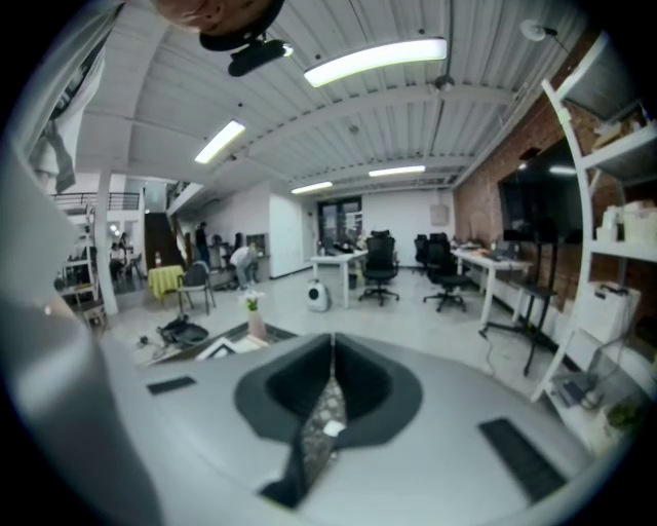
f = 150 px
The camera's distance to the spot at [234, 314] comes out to 6.6 feet.
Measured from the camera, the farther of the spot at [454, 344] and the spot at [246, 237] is the spot at [246, 237].
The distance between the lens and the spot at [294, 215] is 15.7 feet.
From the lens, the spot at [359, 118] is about 6.0 feet away.
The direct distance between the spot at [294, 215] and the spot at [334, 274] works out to 7.6 feet.
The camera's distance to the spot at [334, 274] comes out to 14.5 feet.
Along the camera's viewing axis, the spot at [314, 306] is 7.0 feet out.
